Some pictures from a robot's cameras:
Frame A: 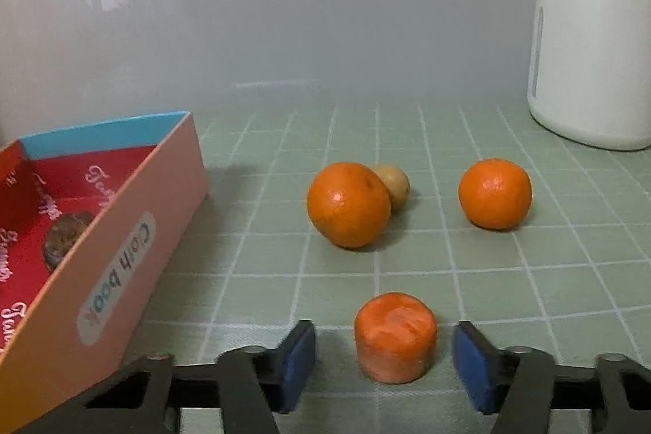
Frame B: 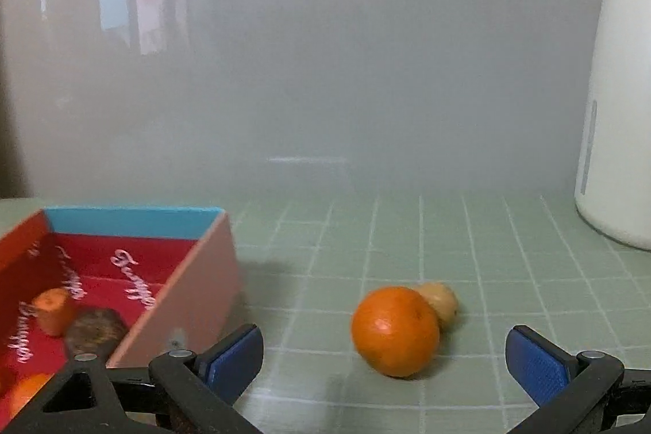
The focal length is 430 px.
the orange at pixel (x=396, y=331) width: 4 cm
